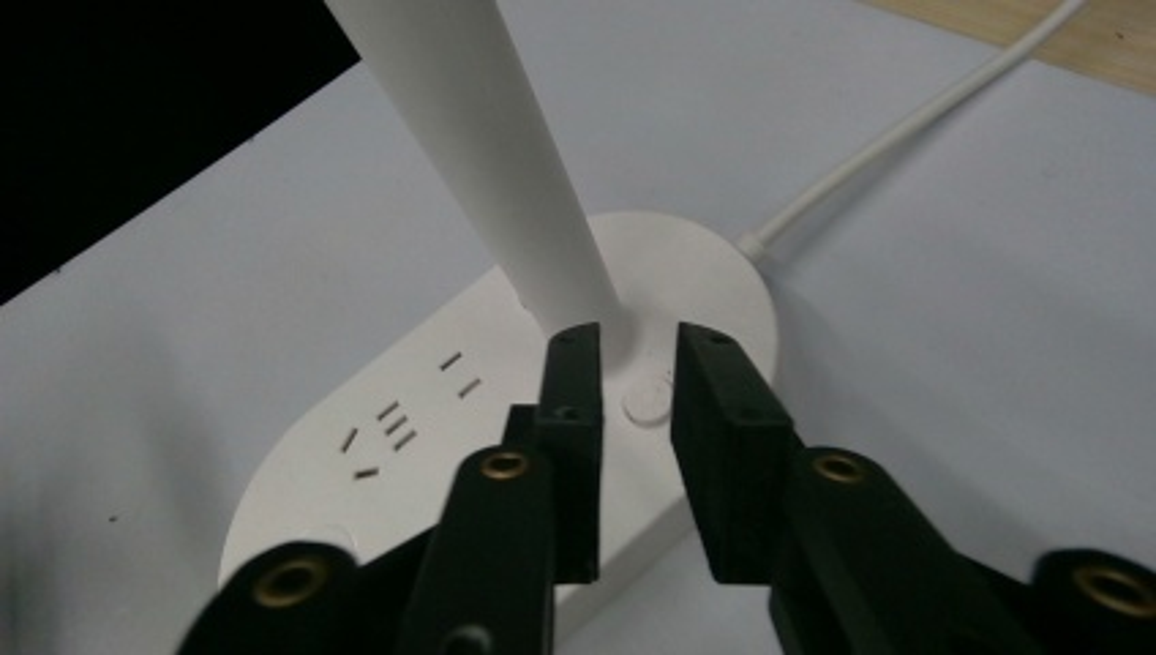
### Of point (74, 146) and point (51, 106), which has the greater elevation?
point (51, 106)

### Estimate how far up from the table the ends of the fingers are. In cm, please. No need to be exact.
8 centimeters

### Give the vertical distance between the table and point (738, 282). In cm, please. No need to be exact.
3 centimeters

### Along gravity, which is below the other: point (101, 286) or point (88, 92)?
point (101, 286)

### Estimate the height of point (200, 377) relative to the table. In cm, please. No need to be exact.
0 centimeters

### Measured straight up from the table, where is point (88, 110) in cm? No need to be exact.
3 centimeters

